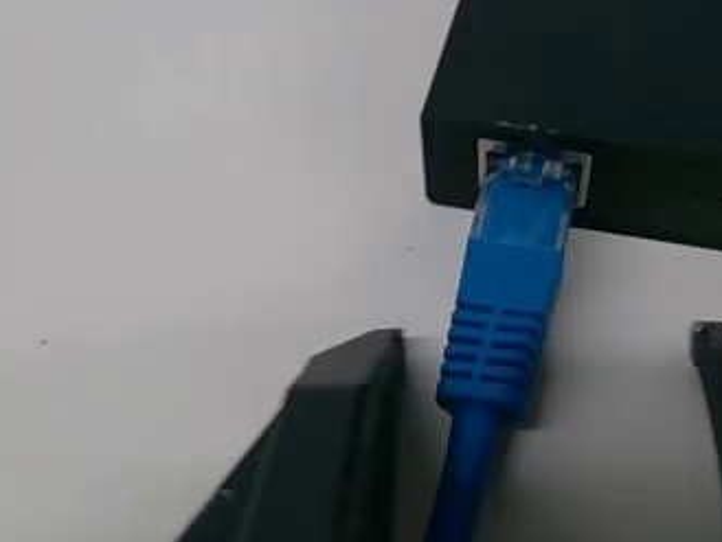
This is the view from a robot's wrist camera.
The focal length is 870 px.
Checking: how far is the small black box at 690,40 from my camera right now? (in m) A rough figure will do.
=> Its depth is about 0.11 m.
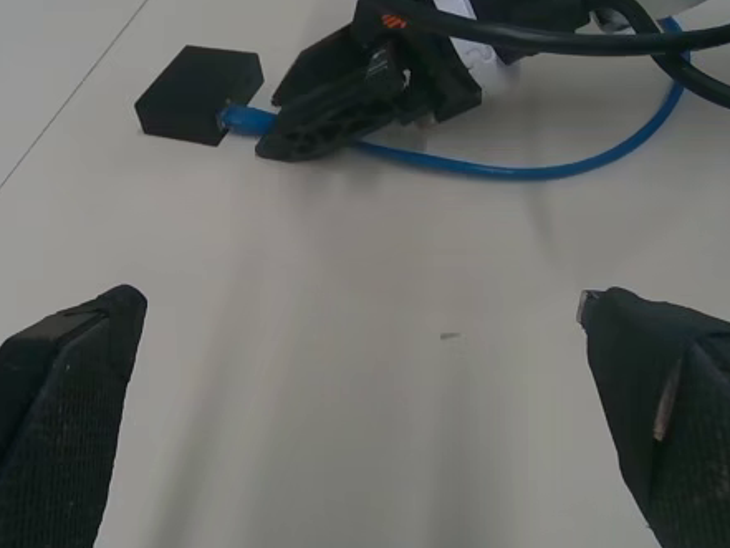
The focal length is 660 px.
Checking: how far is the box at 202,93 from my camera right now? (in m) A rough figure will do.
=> Its depth is about 0.31 m.
